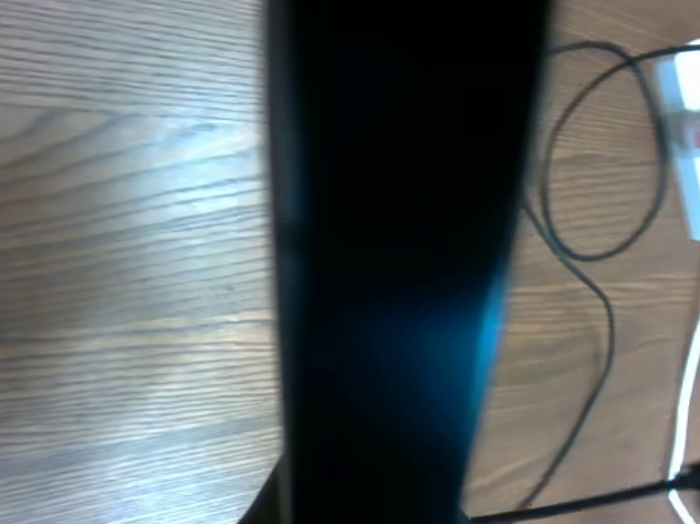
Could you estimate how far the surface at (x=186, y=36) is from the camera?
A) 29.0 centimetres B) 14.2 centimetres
A
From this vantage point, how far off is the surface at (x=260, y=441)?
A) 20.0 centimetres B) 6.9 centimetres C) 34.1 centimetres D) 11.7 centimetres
C
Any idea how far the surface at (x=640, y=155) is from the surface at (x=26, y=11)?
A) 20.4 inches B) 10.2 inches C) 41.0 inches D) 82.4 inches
A
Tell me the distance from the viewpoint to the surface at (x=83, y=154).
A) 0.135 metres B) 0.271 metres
B
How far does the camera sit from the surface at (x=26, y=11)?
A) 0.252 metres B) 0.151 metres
A
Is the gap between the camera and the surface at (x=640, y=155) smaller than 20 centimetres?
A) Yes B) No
B
